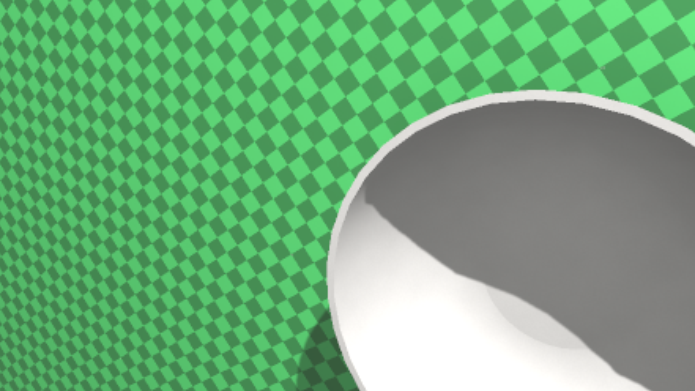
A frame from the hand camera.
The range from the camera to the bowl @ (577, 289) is 24.3 cm.
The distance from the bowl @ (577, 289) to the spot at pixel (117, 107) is 24.7 cm.
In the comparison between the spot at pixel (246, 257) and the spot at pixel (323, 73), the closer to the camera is the spot at pixel (323, 73).
